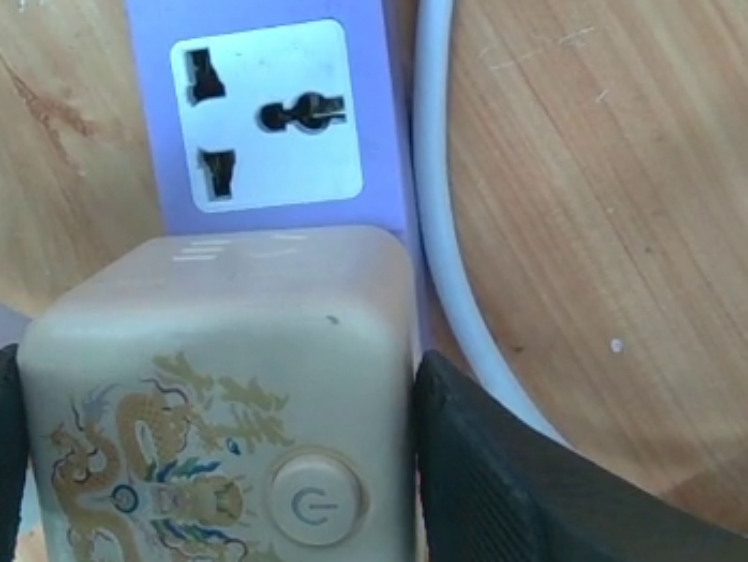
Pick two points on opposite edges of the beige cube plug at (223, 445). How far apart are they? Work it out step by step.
Physical span ≈ 5.5 cm
Opposite edges: (32, 449), (409, 443)
Span in the image = √((409 - 32)² + (449 - 443)²) = 377 px
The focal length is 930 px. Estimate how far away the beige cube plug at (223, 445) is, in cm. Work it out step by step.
Distance from the camera = focal length · physical span / span in the image = 930 · 5.5 / 377 = 13.6 cm
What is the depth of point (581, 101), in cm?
19.2
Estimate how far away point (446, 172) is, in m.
0.20
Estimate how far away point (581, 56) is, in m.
0.19
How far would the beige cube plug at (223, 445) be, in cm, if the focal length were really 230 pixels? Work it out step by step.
Distance from the camera = focal length · physical span / span in the image = 230 · 5.5 / 377 = 3.4 cm
